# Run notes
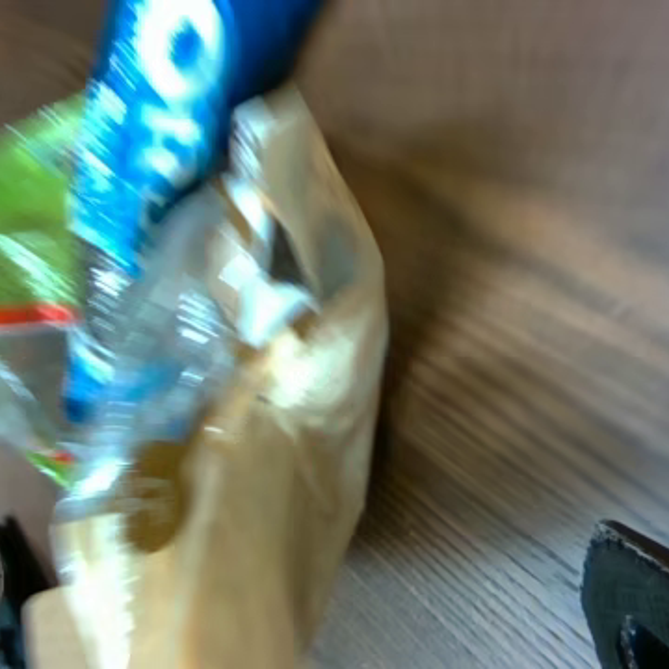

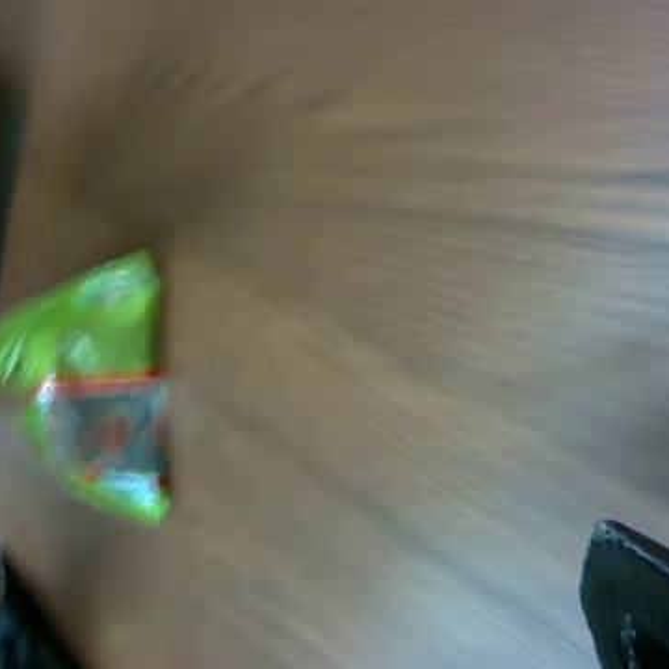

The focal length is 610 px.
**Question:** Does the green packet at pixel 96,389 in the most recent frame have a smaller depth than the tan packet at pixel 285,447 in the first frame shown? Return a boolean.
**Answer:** False

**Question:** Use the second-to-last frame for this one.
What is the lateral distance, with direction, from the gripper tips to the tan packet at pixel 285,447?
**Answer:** Left 0.1 cm.

